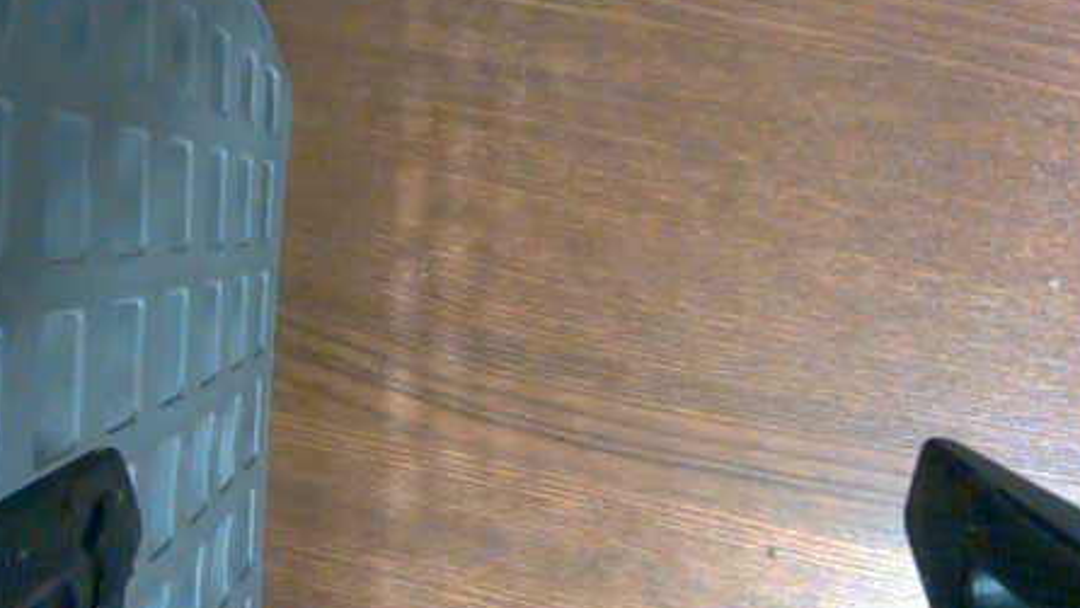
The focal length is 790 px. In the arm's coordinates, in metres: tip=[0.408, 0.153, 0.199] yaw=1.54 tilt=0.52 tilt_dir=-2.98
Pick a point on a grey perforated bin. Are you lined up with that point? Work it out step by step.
Grey perforated bin: pixel (23, 85)
Spot straight below the gripper: (583, 326)
Offset right in the image ~ -0.086 m
Offset up in the image ~ 0.055 m
Image right, in the arm's axes = (cos(yaw), sin(yaw)) = (cos(1.54), sin(1.54)) = (0.031, 1.000)
Image up, in the arm's axes = (-sin(yaw), cos(yaw)) = (-1.000, 0.031)
Move = offset right * image right + offset up * image up = -0.086 * (0.031, 1.000) + 0.055 * (-1.000, 0.031) = (-0.058, -0.084) m
Target = tip + move = (0.408, 0.153) + (-0.058, -0.084) = (0.350, 0.069) m
Length of the move = sqrt((-0.058)**2 + (-0.084)**2) = 0.102 m
Lined up (within 0.02 m)? 0.102 >= 0.02, so no
